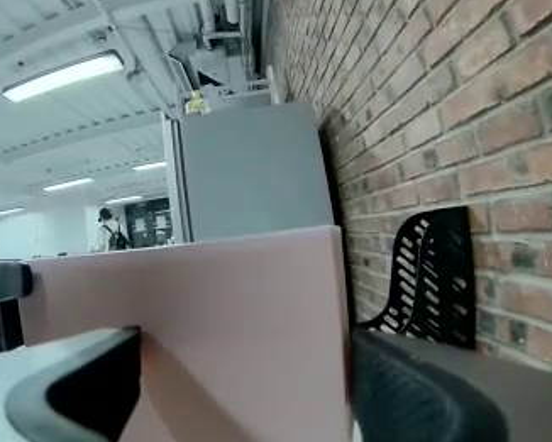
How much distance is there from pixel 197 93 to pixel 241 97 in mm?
493

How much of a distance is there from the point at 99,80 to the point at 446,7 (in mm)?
3067

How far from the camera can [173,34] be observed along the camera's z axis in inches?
72.37

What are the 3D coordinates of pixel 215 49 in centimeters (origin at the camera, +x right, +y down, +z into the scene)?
(-45.9, -139.3, 178.6)

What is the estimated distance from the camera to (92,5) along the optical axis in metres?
1.196

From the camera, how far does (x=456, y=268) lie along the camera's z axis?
1.274 feet

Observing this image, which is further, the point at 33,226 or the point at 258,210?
the point at 33,226

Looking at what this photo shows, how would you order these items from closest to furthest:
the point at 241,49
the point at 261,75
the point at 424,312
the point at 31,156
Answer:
the point at 424,312
the point at 241,49
the point at 261,75
the point at 31,156

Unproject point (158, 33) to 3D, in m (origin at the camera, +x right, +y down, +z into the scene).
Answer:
(-0.994, -1.659, 1.766)

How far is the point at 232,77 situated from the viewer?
2.200 metres

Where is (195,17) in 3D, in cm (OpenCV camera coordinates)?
(-63.3, -171.3, 171.4)

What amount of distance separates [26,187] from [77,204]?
1.236 metres

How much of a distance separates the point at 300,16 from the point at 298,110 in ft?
1.619

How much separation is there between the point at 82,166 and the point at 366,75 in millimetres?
4857

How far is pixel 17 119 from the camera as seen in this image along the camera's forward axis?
7.178ft

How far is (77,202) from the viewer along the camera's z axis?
153.20 inches

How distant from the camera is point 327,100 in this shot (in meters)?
0.891

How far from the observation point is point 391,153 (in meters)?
0.583

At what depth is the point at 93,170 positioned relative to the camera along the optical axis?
383.1 cm

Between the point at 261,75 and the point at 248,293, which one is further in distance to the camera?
the point at 261,75

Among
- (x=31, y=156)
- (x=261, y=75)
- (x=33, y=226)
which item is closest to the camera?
(x=261, y=75)

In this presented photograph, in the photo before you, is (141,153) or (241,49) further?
(141,153)

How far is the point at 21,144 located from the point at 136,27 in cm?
308.7
